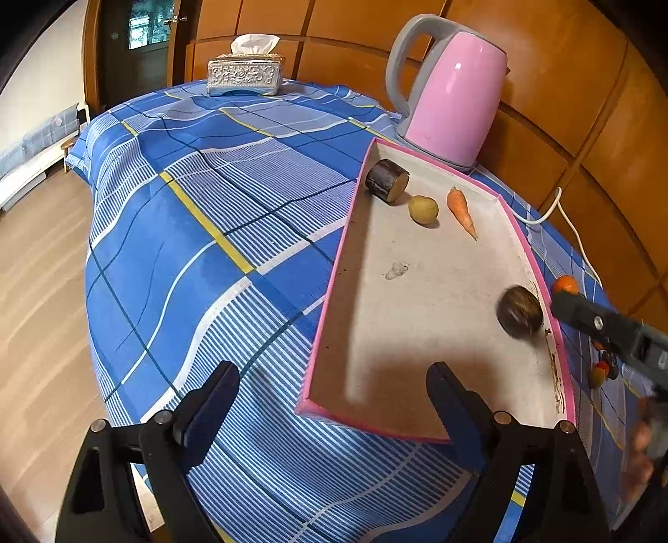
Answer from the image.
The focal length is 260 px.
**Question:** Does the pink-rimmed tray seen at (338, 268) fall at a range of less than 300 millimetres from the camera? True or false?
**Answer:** true

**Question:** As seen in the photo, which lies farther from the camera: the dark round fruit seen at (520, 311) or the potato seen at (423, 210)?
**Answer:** the potato

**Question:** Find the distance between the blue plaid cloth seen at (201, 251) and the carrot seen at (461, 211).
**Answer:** around 249 millimetres

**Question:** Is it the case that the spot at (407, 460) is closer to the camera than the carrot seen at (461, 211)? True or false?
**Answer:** true

